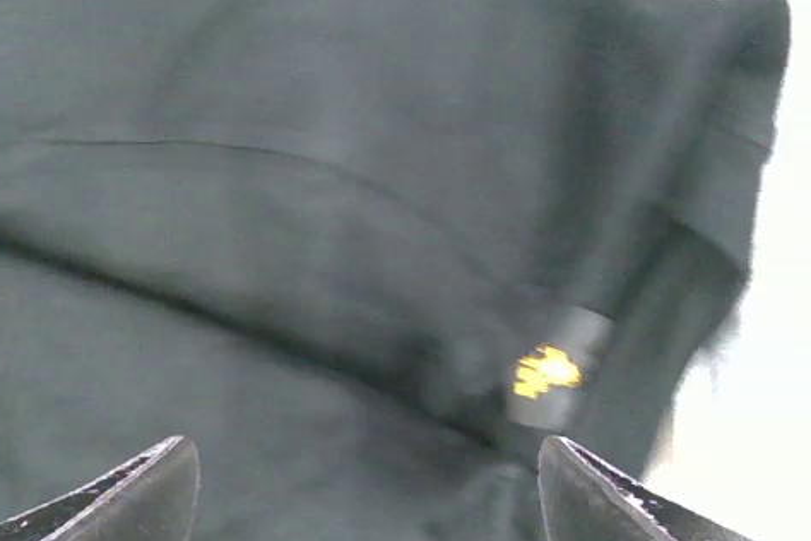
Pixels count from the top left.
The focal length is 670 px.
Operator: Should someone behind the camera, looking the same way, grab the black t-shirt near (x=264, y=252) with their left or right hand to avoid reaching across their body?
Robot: left
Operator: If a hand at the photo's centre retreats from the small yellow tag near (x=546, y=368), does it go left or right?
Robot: left
